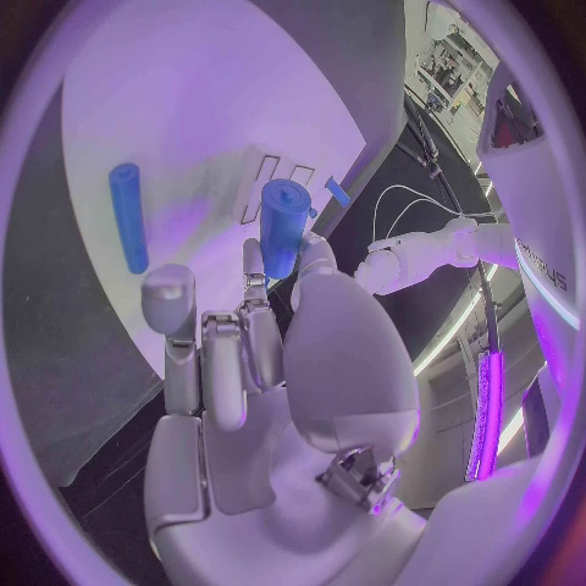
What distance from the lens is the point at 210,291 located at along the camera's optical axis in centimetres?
19.9

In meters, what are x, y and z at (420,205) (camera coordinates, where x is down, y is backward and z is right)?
(-0.299, -0.531, 0.575)

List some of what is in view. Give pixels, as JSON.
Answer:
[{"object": "short blue cylinder", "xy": [283, 225]}, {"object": "board", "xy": [184, 110]}]

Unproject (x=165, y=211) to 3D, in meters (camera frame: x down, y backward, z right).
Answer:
(-0.040, -0.080, -0.074)

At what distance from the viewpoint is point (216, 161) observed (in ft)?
0.28

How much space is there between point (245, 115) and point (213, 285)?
158 mm

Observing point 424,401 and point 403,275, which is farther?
point 424,401

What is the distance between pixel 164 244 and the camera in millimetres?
95

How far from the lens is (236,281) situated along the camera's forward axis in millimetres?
247

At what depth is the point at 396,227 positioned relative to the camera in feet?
2.04

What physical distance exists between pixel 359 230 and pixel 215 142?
0.77 metres

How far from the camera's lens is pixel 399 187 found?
549 millimetres

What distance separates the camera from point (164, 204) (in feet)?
0.25

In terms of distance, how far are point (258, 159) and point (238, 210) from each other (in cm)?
4.0

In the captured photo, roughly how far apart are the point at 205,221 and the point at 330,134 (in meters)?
0.16

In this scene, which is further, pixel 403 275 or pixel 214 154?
pixel 403 275

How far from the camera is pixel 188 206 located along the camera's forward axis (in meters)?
0.09

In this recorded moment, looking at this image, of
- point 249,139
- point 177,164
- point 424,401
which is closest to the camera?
point 177,164
